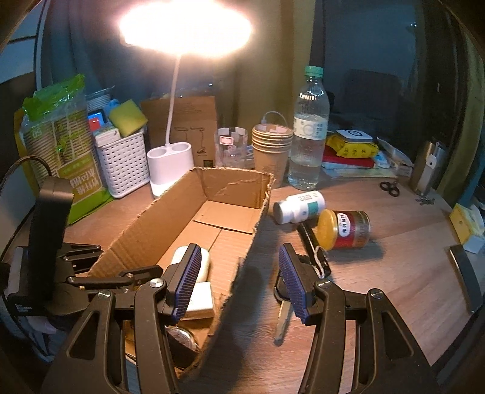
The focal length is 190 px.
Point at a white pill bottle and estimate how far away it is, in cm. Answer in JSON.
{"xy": [299, 208], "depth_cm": 25.9}
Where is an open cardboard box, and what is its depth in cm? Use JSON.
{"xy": [170, 218], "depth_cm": 24.1}
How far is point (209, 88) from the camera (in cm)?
38.3
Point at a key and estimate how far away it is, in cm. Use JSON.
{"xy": [283, 315], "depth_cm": 16.0}
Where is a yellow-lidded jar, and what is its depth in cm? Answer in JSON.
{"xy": [346, 229], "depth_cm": 20.3}
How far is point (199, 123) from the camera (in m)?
0.35
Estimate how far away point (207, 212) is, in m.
0.29
